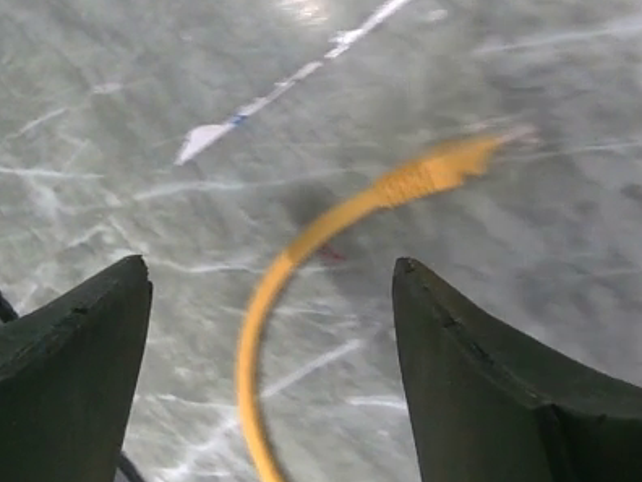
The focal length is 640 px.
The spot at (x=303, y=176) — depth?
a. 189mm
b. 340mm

a.

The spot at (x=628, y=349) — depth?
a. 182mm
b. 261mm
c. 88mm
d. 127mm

a.

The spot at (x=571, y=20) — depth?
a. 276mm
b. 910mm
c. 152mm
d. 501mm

c.

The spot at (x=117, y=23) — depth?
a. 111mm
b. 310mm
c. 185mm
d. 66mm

c.

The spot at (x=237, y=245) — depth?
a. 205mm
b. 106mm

a.

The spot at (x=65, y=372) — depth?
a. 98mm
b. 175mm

a.

